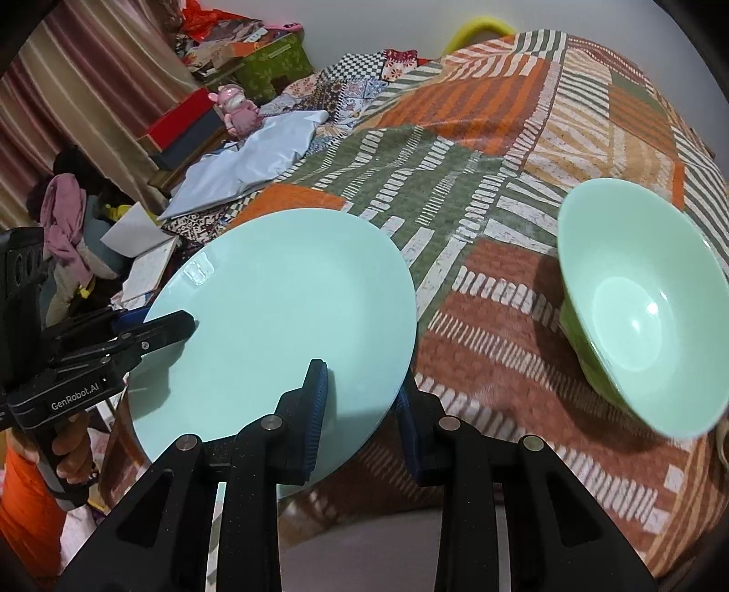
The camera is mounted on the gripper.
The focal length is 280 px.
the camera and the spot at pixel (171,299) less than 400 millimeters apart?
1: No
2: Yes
2

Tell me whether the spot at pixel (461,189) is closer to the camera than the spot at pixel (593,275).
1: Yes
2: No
2

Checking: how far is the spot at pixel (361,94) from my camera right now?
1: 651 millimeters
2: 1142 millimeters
1

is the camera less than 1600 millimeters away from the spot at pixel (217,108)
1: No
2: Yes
2

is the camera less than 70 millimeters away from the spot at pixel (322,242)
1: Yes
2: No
2

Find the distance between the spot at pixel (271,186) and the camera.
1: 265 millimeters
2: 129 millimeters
1

